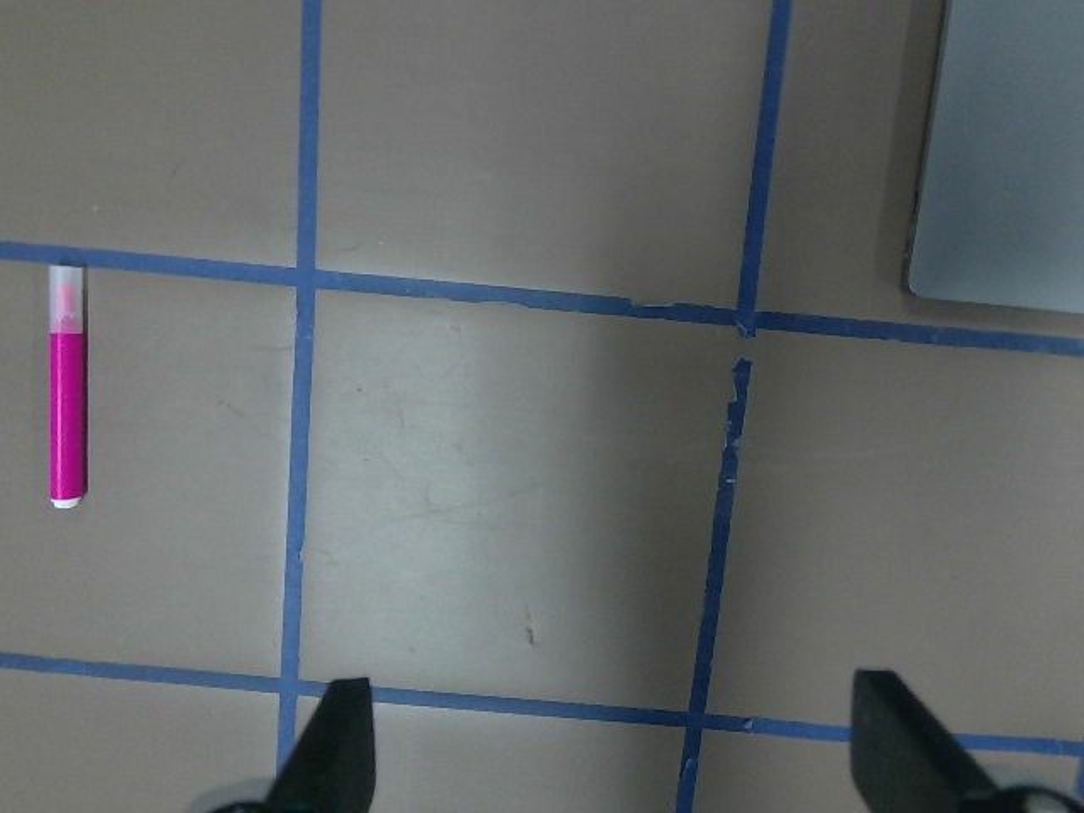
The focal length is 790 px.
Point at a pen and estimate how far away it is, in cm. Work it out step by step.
Location: (65, 280)
Edges: (67, 266), (67, 507)
Span in pixels = 507 - 266 = 241 px
Actual span ≈ 13.2 cm
Depth = focal length × actual span / span in pixels = 790 × 13.2 / 241 = 43.3 cm
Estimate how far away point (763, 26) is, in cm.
40.5
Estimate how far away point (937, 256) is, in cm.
41.9
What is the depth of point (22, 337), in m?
0.430
